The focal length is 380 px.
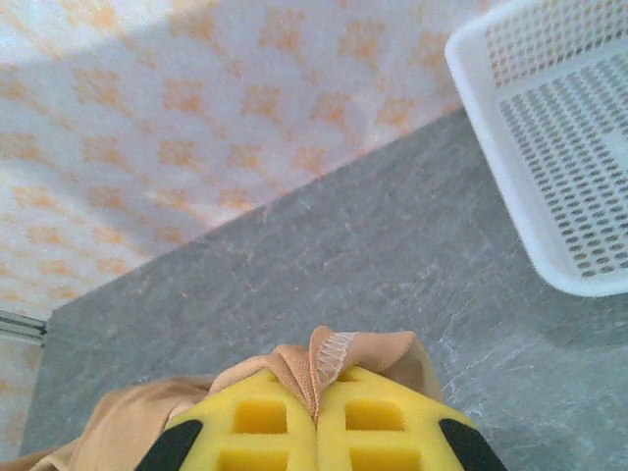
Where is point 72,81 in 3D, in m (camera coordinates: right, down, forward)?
(-0.275, -0.168, 0.425)

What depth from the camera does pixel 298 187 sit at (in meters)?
0.613

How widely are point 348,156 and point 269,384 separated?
531mm

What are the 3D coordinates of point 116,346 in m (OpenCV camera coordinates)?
(-0.346, 0.197, 0.653)

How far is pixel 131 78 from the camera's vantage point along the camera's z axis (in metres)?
0.434

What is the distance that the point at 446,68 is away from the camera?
49.7 cm

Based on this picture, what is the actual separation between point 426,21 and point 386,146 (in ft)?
0.570

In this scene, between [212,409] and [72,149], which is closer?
[212,409]

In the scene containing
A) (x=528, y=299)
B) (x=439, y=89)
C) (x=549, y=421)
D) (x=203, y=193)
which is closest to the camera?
(x=549, y=421)

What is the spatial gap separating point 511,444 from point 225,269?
0.440m

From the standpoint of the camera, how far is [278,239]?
1.920ft

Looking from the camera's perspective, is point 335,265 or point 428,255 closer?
point 428,255

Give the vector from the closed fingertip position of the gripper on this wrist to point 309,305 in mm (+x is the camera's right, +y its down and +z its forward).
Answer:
(-12, 62, 415)

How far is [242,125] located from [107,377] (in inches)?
18.59

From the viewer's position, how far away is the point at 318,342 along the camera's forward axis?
8.9 cm

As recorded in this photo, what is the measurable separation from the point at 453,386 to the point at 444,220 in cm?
19.1

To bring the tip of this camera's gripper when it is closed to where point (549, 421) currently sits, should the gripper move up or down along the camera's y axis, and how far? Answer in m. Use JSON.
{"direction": "down", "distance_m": 0.133}

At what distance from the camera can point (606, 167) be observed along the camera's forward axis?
0.401 meters

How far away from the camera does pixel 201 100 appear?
47.2cm

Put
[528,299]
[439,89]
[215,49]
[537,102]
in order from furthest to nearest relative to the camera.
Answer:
[439,89] > [537,102] > [215,49] > [528,299]

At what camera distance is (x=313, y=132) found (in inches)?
21.44

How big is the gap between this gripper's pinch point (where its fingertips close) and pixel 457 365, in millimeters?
346

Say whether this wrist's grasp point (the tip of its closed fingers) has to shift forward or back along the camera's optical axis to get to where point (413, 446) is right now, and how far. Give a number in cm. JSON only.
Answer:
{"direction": "back", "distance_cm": 3.6}

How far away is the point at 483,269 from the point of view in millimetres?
422

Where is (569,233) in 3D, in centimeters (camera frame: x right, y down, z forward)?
(26.0, 0.1, 39.3)

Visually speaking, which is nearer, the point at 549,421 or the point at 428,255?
the point at 549,421

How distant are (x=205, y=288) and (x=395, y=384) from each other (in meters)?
0.575
